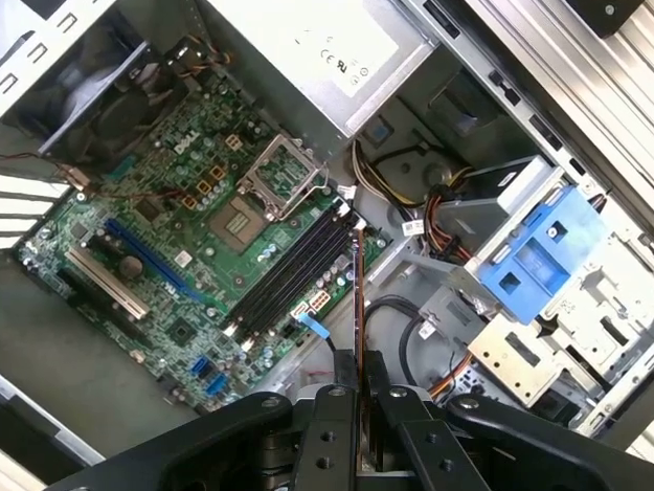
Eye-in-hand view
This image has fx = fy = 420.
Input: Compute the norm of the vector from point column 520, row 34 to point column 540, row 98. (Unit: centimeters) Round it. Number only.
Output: 21
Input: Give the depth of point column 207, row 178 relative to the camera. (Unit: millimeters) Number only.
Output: 377
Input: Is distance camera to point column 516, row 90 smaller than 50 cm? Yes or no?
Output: yes
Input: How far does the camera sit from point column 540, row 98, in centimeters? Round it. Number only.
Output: 24
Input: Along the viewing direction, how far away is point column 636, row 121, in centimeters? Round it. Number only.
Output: 42
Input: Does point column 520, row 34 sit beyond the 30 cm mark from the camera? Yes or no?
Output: yes
